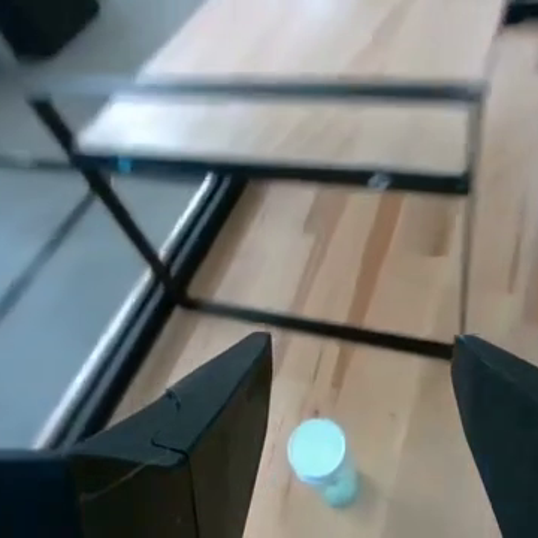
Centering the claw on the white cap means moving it 0.015 metres to the left and 0.086 metres down.
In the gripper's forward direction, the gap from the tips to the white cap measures 0.076 metres.
